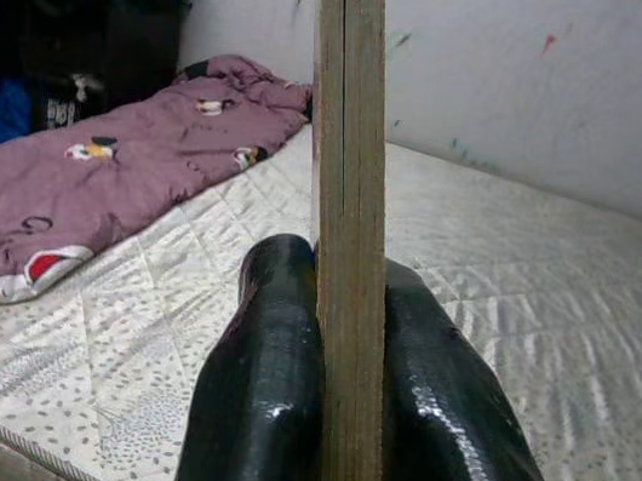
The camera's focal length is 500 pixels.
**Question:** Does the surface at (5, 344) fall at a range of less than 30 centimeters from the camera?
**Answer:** No

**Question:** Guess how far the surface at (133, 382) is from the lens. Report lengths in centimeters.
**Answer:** 54.8 centimeters

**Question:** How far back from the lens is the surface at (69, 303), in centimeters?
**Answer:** 63.6 centimeters

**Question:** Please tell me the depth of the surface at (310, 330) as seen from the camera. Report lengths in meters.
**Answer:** 0.065 meters

